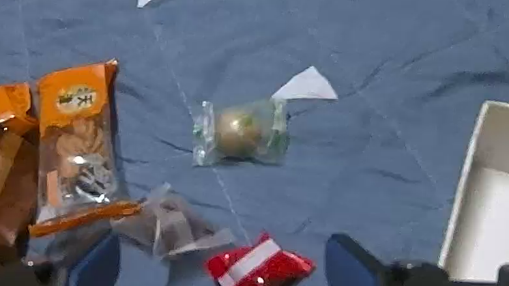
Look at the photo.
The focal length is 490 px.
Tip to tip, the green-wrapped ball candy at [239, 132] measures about 5.9 cm.
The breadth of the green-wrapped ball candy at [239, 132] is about 3.4 cm.
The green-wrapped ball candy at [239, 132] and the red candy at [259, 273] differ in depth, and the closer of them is the red candy.
